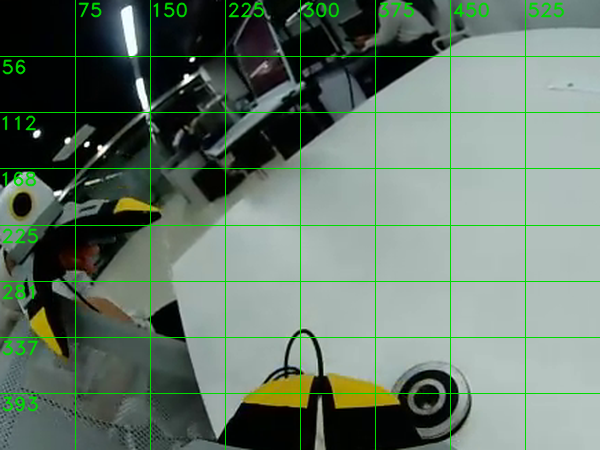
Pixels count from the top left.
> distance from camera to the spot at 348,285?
23.2 centimeters or so.
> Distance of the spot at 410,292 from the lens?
Approximately 19.2 centimeters.
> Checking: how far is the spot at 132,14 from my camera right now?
About 195.7 centimeters.
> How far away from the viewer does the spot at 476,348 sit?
13.1 centimeters or so.
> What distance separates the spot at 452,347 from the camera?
The camera is 14.2 centimeters from the spot at 452,347.
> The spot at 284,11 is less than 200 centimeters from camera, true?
no
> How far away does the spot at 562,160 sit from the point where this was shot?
Around 18.1 centimeters.
